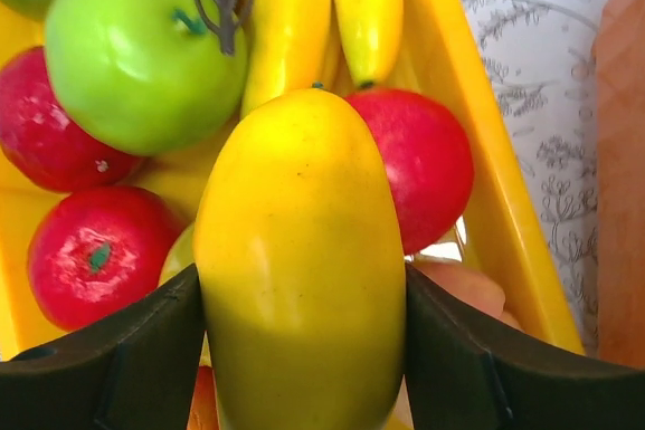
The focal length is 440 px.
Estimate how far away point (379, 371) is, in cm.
11.2
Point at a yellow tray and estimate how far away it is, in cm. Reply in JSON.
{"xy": [438, 65], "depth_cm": 19.9}
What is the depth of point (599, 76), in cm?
20.5
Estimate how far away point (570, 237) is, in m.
0.229
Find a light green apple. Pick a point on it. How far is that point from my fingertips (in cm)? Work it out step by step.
Where the fingertips would meet: pixel (302, 274), depth ≈ 14.9 cm
Light green apple: pixel (141, 74), depth ≈ 15.4 cm
Ahead = object depth - fingertip depth = 15.4 - 14.9 = 0.5 cm
Right of the fingertips ≈ -5.7 cm
Down from the fingertips ≈ -7.0 cm
Total distance = √(ahead² + right² + down²) = √(0.5² + (-5.7)² + (-7.0)²) = 9.0 cm
